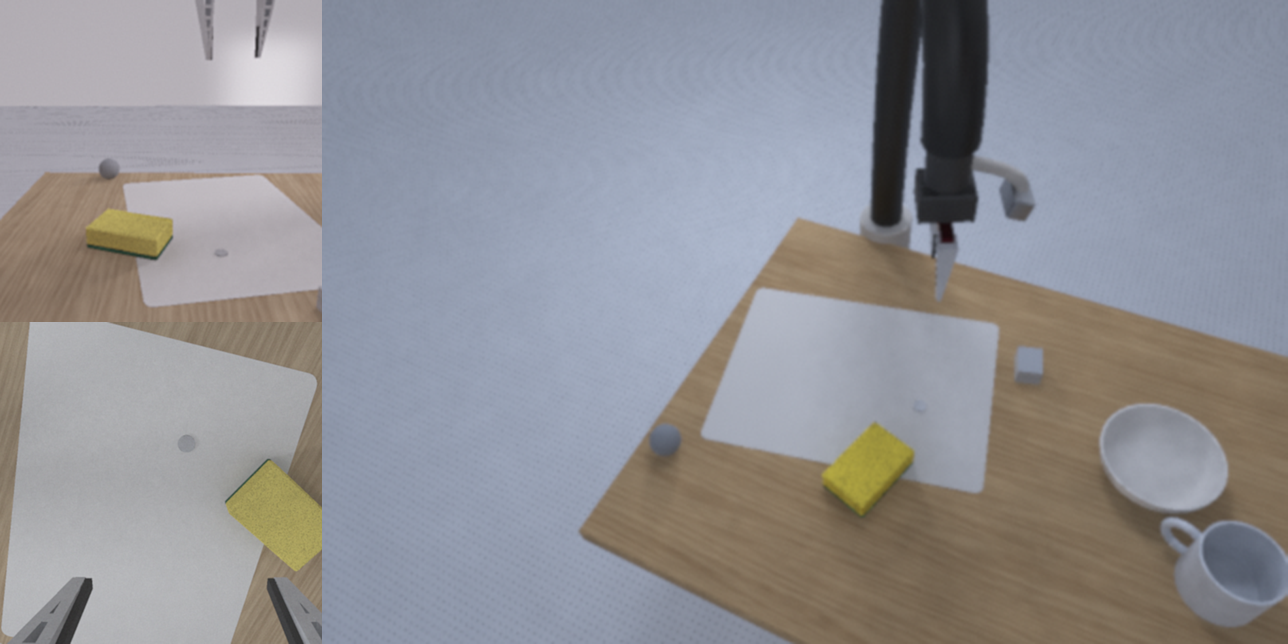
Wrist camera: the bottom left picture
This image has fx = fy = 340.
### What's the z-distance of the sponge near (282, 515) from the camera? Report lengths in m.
Maybe 0.342m.

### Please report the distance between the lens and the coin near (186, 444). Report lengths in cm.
The coin near (186, 444) sits about 35.5cm away.

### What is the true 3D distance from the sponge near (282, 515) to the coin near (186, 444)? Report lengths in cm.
Roughly 12.4cm.

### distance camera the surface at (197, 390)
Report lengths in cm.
The depth is 34.1cm.

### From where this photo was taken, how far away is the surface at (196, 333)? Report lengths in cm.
Around 32.6cm.

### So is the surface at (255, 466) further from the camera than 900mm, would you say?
nope

